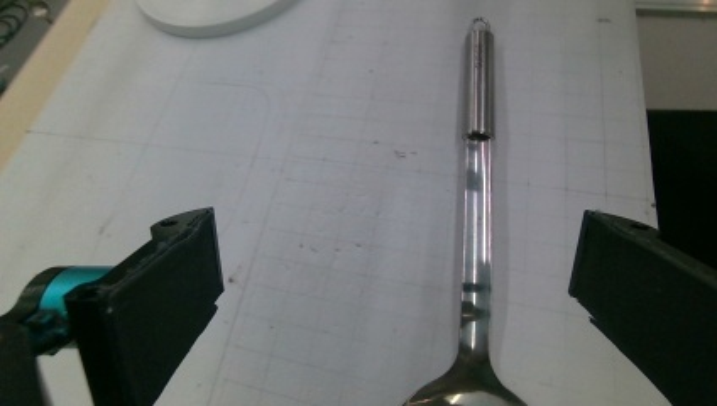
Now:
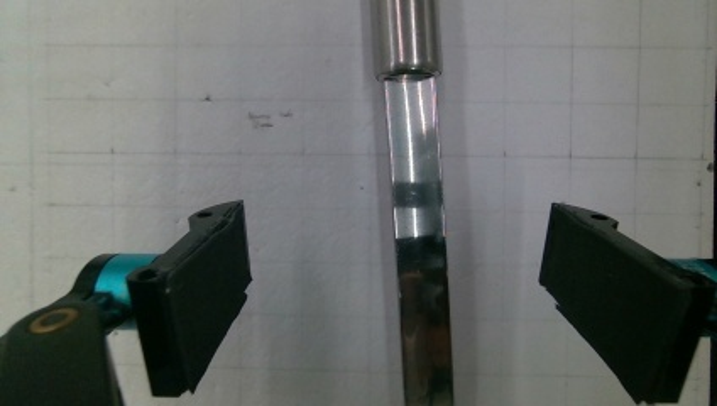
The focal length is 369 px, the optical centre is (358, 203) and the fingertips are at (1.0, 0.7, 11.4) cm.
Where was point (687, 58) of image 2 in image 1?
[630, 128]
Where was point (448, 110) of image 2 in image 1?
[498, 161]
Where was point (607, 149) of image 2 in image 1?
[588, 187]
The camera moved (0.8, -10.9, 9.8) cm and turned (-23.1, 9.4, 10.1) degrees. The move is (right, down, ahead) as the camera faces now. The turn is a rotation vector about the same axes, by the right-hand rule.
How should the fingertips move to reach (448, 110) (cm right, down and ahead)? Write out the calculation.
In image 1: (498, 161)
Lens distortion: small
Corrected for the turn = (498, 161) rotated by (23.1, -9.4, -10.1) degrees = (423, -22)
Disparity in y = -22 − 110 = -132 px
Pixels from centre = -22 − 203 = -225 px
Depth = (focal length × move down − pixels from centre × move ahead) ÷ disparity = (369 × (-10.9) − (-225) × 9.8) ÷ (-132) = (-4022.1 − (-2205)) ÷ (-132) = -1817.1 ÷ (-132) = 13.8 cm
Right of the camera = (x − centre x) × depth ÷ focal length = (448 − 358) × 13.8 ÷ 369 = 3.4 cm
Down from the camera = (y − centre y) × depth ÷ focal length = (110 − 203) × 13.8 ÷ 369 = -3.5 cm
Offset = (right, down, depth) − fingertips = (3.4, -3.5, 13.8) − (1.0, 0.7, 11.4) = (2.4, -4.2, 2.4) cm
Between the fingers? no
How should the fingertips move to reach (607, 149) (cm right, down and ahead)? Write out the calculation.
In image 1: (588, 187)
Lens distortion: small
Corrected for the turn = (588, 187) rotated by (23.1, -9.4, -10.1) degrees = (513, -3)
Disparity in y = -3 − 149 = -152 px
Pixels from centre = -3 − 203 = -206 px
Depth = (focal length × move down − pixels from centre × move ahead) ÷ disparity = (369 × (-10.9) − (-206) × 9.8) ÷ (-152) = (-4022.1 − (-2018.8)) ÷ (-152) = -2003.3 ÷ (-152) = 13.2 cm
Right of the camera = (x − centre x) × depth ÷ focal length = (607 − 358) × 13.2 ÷ 369 = 8.9 cm
Down from the camera = (y − centre y) × depth ÷ focal length = (149 − 203) × 13.2 ÷ 369 = -1.9 cm
Offset = (right, down, depth) − fingertips = (8.9, -1.9, 13.2) − (1.0, 0.7, 11.4) = (7.9, -2.6, 1.8) cm
Between the fingers? no
